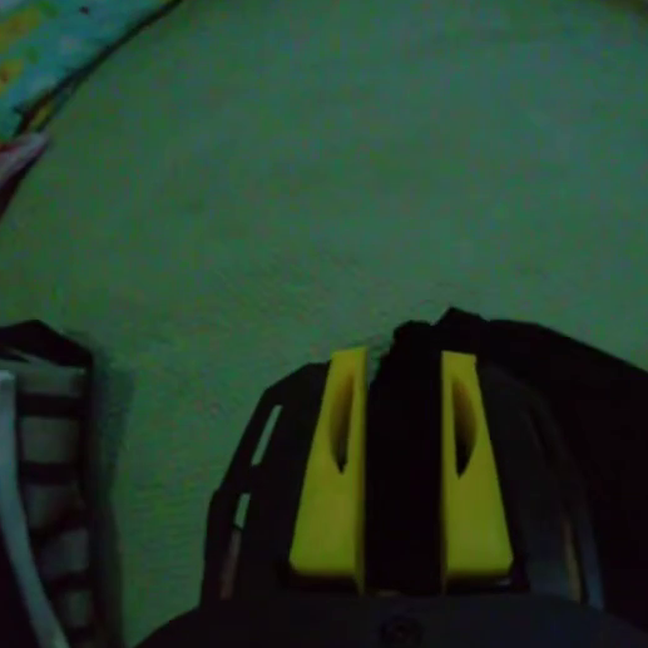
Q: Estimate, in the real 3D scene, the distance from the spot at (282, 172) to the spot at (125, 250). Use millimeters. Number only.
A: 175
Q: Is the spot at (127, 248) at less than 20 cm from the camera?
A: no
